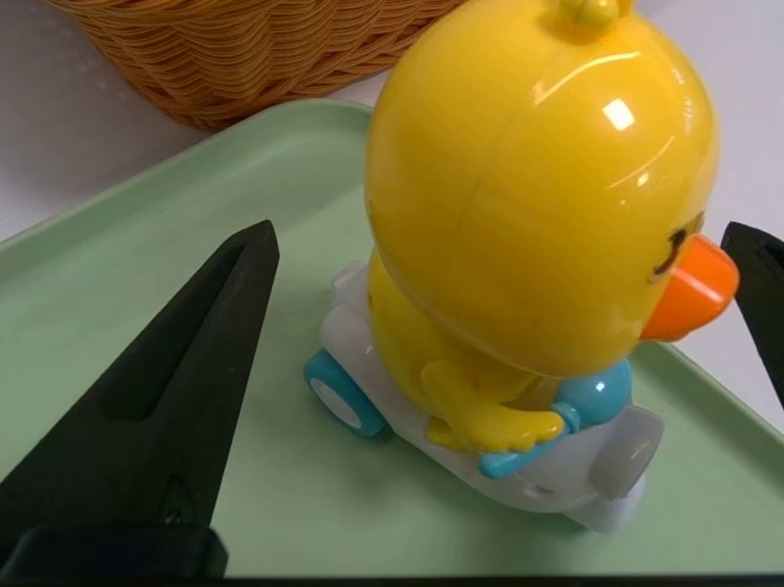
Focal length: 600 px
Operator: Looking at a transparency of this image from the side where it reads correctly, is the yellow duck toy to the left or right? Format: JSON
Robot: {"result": "right"}
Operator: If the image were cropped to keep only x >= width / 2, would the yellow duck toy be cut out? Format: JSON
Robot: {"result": "no"}
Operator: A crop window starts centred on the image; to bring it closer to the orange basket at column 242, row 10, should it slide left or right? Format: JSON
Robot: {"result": "left"}
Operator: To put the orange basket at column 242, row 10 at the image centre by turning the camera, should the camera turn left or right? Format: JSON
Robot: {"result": "left"}
